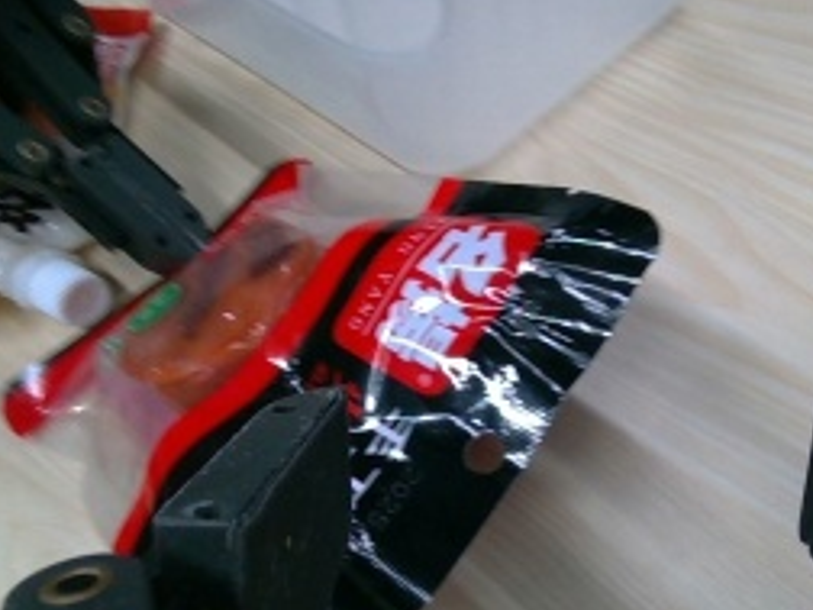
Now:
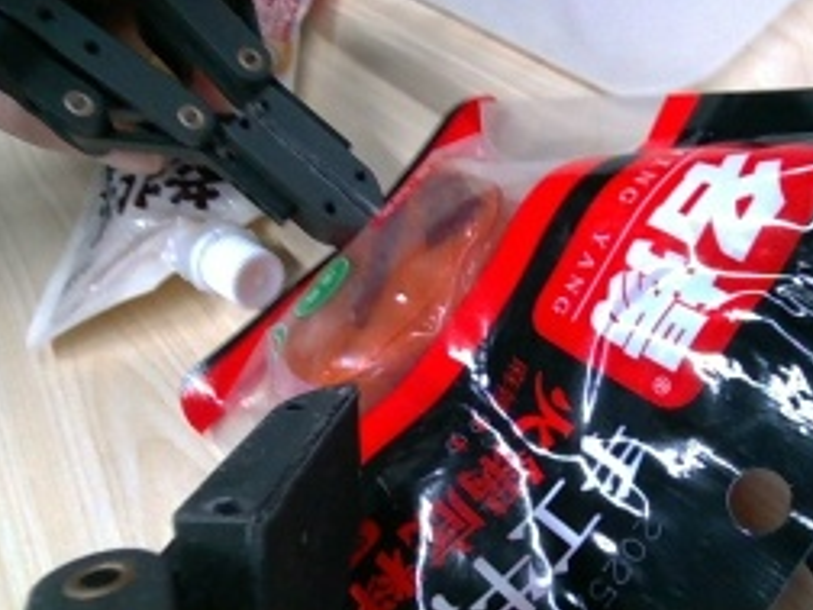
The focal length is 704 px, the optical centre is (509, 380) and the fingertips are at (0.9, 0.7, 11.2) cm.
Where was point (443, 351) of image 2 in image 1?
[262, 358]
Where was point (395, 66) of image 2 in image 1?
[218, 120]
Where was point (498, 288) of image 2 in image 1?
[308, 311]
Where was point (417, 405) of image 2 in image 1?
[239, 398]
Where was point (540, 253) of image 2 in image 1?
[341, 286]
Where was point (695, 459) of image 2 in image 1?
[445, 428]
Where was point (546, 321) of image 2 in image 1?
[344, 334]
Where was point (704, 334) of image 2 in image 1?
[454, 345]
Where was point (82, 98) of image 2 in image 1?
out of view
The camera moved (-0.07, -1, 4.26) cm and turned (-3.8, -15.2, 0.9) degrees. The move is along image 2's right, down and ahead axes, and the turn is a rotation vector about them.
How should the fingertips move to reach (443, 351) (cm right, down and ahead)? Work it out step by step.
In image 1: (262, 358)
Lens distortion: small
With the camera's turn undone = (262, 358) rotated by (3.8, 15.2, -0.9) degrees = (457, 316)
Parallax in y = 316 - 351 = -35 px
Pixels from centre = 316 - 380 = -64 px
Depth = (focal length * move down - pixels from centre * move ahead) / parallax = (704 * (-1) - (-64) * 4.26) / (-35) = (-704 - (-272.64)) / (-35) = -431.36 / (-35) = 12.3 cm
Right of the camera = (x - centre x) * depth / focal length = (443 - 509) * 12.3 / 704 = -1.2 cm
Down from the camera = (y - centre y) * depth / focal length = (351 - 380) * 12.3 / 704 = -0.5 cm
Offset = (right, down, depth) - fingertips = (-1.2, -0.5, 12.3) - (0.9, 0.7, 11.2) = (-2.1, -1.2, 1.1) cm
Would the fingertips close on that exact spot? maybe
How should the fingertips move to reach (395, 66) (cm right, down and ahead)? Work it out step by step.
In image 1: (218, 120)
Lens distortion: small
With the camera's turn undone = (218, 120) rotated by (3.8, 15.2, -0.9) degrees = (411, 89)
Parallax in y = 89 - 66 = 23 px
Pixels from centre = 89 - 380 = -291 px
Depth = (focal length * move down - pixels from centre * move ahead) / parallax = (704 * (-1) - (-291) * 4.26) / 23 = (-704 - (-1239.66)) / 23 = 535.66 / 23 = 23.3 cm
Right of the camera = (x - centre x) * depth / focal length = (395 - 509) * 23.3 / 704 = -3.8 cm
Down from the camera = (y - centre y) * depth / focal length = (66 - 380) * 23.3 / 704 = -10.4 cm
Offset = (right, down, depth) - fingertips = (-3.8, -10.4, 23.3) - (0.9, 0.7, 11.2) = (-4.7, -11.1, 12.1) cm
Would the fingertips close on that exact spot? no
